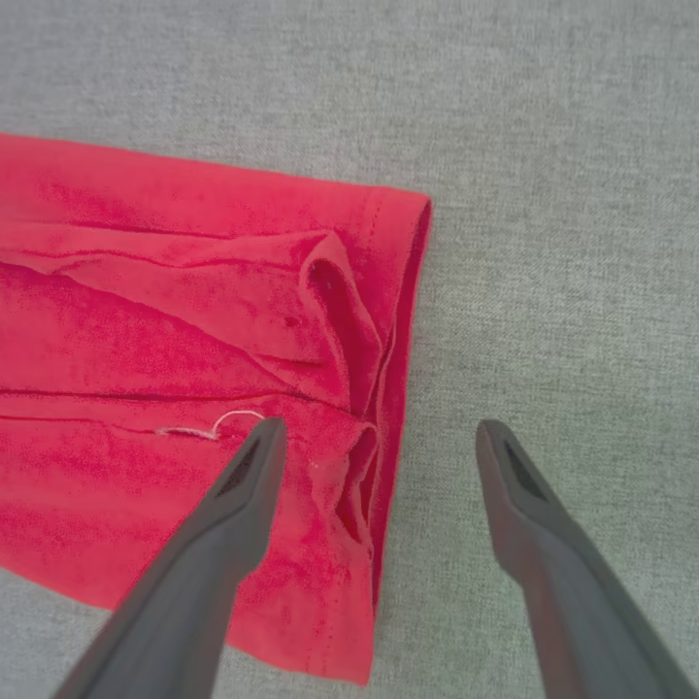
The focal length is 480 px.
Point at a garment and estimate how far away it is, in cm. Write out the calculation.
Position in the image: (46, 320)
Endpoints: (35, 581), (98, 146)
Span in pixels = √((98 − 35)² + (581 − 146)²) = 440 px
Physical span ≈ 13.8 cm
Depth = focal length × physical span ÷ span in pixels = 480 × 13.8 ÷ 440 = 15.1 cm
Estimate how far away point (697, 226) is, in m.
0.141
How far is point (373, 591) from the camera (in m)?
0.141
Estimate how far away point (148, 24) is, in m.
0.164
